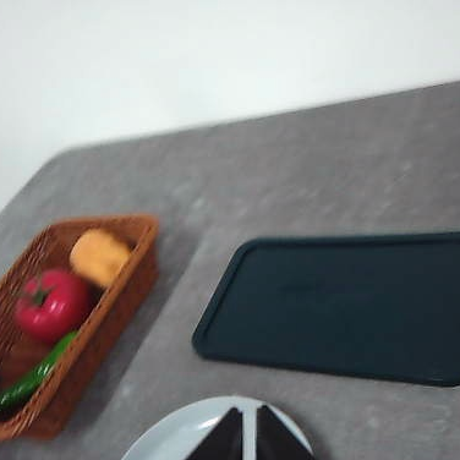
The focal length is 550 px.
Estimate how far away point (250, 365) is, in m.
0.507
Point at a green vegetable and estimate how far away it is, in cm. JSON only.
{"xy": [12, 396], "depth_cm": 55.6}
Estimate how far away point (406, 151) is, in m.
0.625
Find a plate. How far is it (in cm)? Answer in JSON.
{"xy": [159, 452], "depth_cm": 47.6}
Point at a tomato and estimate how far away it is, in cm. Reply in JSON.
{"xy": [54, 305], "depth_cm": 58.6}
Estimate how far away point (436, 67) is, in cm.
67.4
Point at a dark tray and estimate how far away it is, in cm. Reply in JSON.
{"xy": [361, 306], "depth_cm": 49.7}
